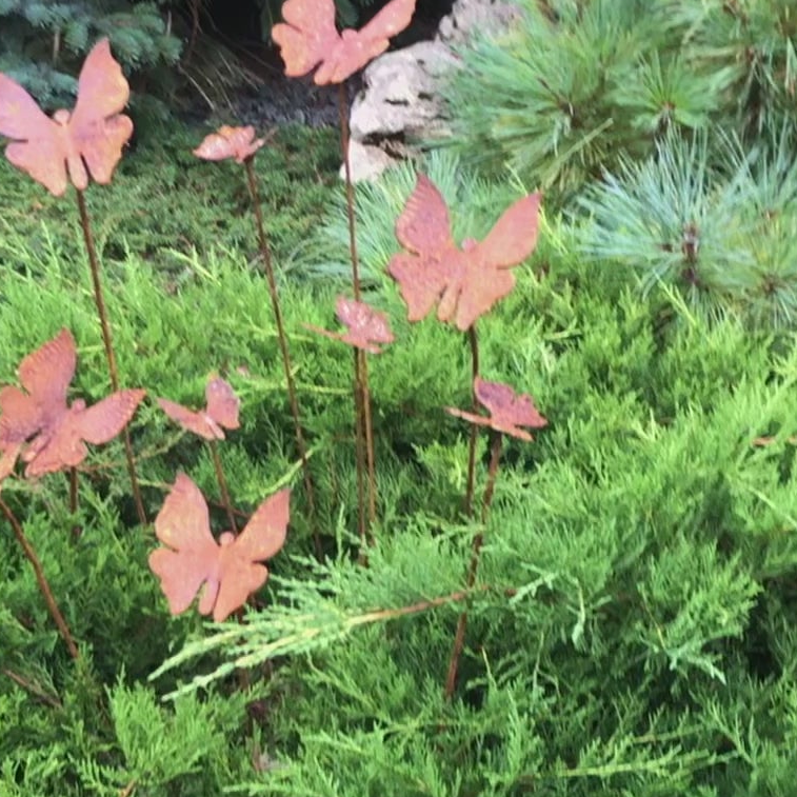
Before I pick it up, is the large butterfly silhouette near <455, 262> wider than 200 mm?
No
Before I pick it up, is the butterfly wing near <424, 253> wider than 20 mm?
Yes
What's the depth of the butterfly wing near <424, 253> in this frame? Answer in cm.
Close to 109.9 cm.
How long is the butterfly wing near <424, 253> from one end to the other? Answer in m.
Roughly 0.108 m at its longest.
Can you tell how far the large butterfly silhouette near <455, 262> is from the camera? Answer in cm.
Maybe 108.1 cm.
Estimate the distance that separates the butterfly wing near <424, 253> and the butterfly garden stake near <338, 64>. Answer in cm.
I'd say 20.7 cm.
